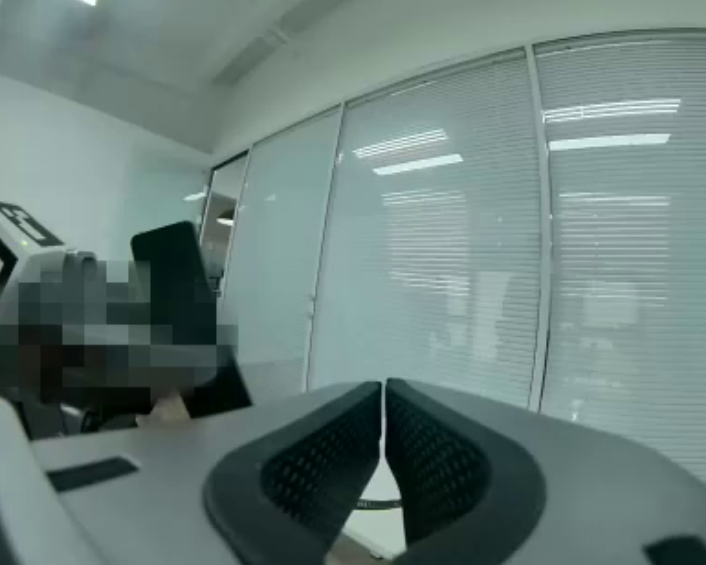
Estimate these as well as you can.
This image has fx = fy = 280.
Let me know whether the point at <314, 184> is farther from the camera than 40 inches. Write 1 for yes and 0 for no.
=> 1
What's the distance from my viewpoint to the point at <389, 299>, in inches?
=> 47.5 inches.
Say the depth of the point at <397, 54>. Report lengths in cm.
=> 125.3 centimeters.
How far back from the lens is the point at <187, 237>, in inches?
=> 6.6 inches.
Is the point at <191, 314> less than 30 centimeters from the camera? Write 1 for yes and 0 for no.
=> 1
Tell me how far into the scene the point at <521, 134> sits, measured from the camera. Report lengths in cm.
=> 85.1 centimeters.
